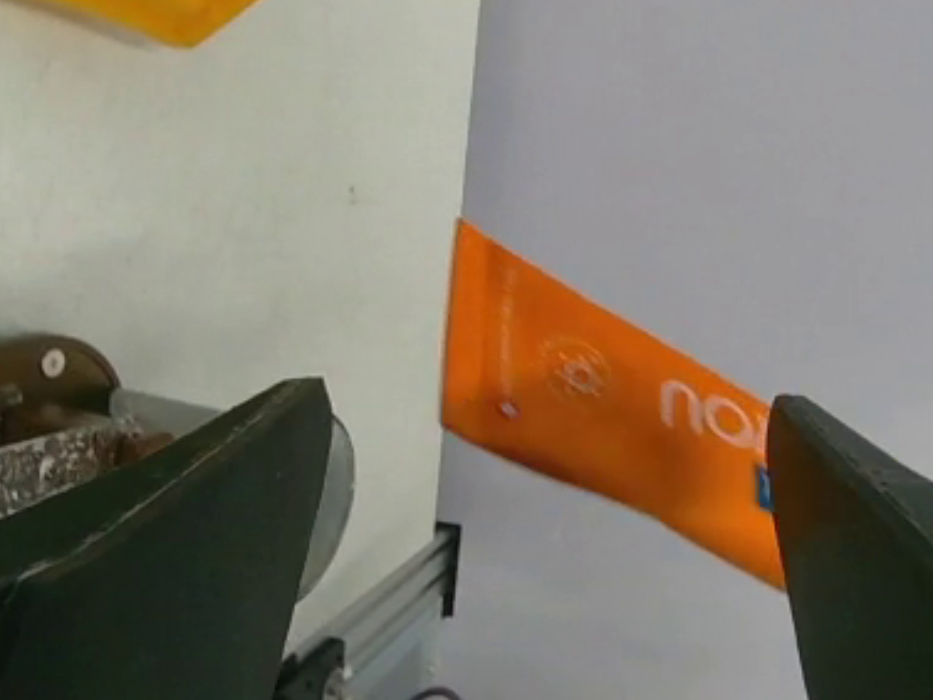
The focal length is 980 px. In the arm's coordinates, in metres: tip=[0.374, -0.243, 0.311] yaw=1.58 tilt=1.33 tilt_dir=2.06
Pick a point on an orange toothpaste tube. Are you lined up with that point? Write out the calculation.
Orange toothpaste tube: at (563, 389)
Going straight down, the gripper lands at: (543, 407)
Error right in the picture ≈ 0.003 m
Error up in the picture ≈ 0.002 m
Picture right, in the arm's axes = (cos(yaw), sin(yaw)) = (cos(1.58), sin(1.58)) = (-0.009, 1.000)
Picture up, in the arm's axes = (-sin(yaw), cos(yaw)) = (-1.000, -0.009)
Move = error right × picture right + error up × picture up = 0.003 × (-0.009, 1.000) + 0.002 × (-1.000, -0.009) = (-0.002, 0.003) m
New position = tip + move = (0.374, -0.243) + (-0.002, 0.003) = (0.372, -0.240) m
Distance to move = √((-0.002)² + 0.003²) = 0.004 m
Lined up (within 0.02 m)? 0.004 < 0.02, so yes
